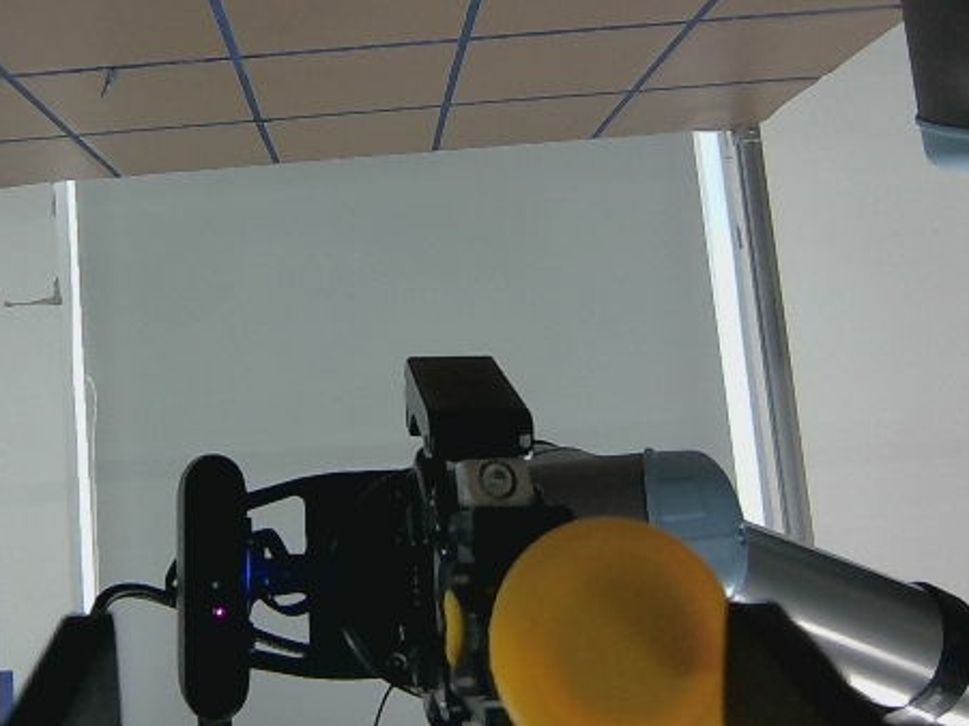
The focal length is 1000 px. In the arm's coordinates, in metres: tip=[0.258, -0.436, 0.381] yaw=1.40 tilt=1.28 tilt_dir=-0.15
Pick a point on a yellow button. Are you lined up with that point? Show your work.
Yellow button: at (606, 649)
Spot straight below the gripper: above the picture
Error right in the picture ≈ 0.029 m
Error up in the picture ≈ 0.005 m (measured in the arm's xy plane; from this camera angle, the point appears below the landing spot)
Picture right, in the arm's axes = (cos(yaw), sin(yaw)) = (cos(1.40), sin(1.40)) = (0.170, 0.985)
Picture up, in the arm's axes = (-sin(yaw), cos(yaw)) = (-0.985, 0.170)
Move = error right * picture right + error up * picture up = 0.029 * (0.170, 0.985) + 0.005 * (-0.985, 0.170) = (0.000, 0.029) m
New position = tip + move = (0.258, -0.436) + (0.000, 0.029) = (0.258, -0.407) m
Distance to move = sqrt(0.000^2 + 0.029^2) = 0.029 m
Lined up (within 0.02 m)? 0.029 >= 0.02, so no
